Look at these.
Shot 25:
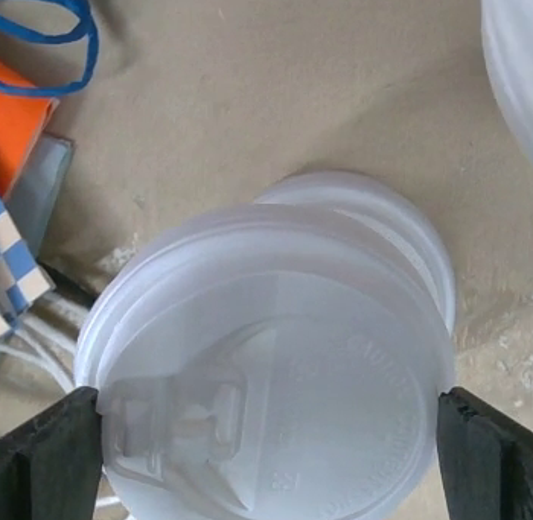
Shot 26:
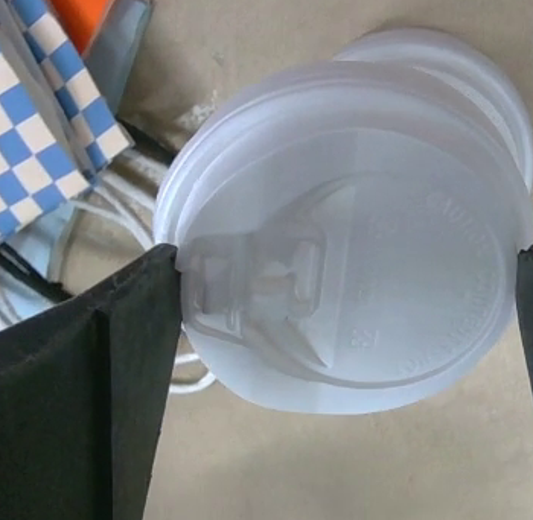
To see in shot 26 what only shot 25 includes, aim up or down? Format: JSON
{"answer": "up"}

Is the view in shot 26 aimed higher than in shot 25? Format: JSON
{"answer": "no"}

